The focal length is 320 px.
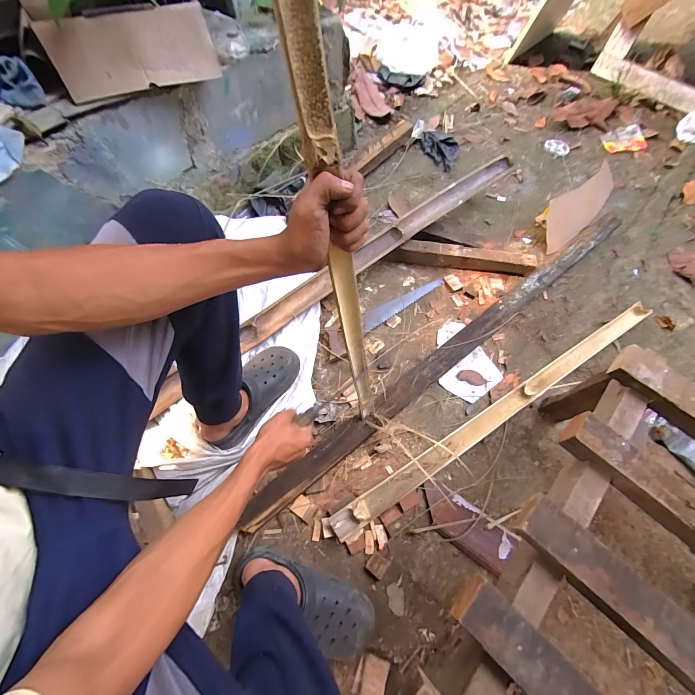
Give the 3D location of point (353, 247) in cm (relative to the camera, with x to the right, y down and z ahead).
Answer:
(0.8, -11.3, 35.9)

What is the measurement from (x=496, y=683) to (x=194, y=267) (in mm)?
571

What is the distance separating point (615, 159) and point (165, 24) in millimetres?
1594

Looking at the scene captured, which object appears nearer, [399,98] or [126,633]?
[126,633]

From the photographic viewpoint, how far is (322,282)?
0.890 m

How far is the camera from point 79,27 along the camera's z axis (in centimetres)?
64.4

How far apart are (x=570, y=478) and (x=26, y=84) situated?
4.154ft

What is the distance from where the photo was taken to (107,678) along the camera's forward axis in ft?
0.772

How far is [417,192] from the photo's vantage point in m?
1.192

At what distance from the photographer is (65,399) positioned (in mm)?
354

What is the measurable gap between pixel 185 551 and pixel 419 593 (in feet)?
1.757

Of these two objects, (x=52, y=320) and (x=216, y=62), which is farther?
(x=216, y=62)

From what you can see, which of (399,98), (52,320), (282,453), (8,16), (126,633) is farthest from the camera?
(399,98)

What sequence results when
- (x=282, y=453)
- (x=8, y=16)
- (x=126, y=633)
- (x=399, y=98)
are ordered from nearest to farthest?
(x=126, y=633) < (x=282, y=453) < (x=8, y=16) < (x=399, y=98)

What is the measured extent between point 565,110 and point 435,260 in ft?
3.699

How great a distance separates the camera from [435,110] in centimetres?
140.9

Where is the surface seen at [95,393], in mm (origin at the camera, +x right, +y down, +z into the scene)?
(-282, 52, 357)

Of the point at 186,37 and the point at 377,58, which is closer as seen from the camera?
the point at 186,37

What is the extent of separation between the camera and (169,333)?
38.4cm

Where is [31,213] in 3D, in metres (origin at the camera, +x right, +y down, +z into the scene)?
(-0.693, -0.294, 0.705)

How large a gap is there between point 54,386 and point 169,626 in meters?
0.273

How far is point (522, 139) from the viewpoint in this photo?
4.394ft

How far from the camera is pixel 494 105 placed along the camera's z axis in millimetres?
1415
